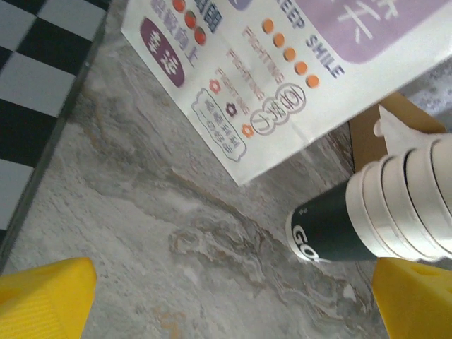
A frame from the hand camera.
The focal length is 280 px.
Shift needed to aim at the bag at [264, 75], excluding any forward motion? Reply in plain English. Correction is 2.3 centimeters right and 4.6 centimeters up.
What's the camera's distance to the bag at [264, 75]? Reply in plain English. Maybe 20.2 centimeters.
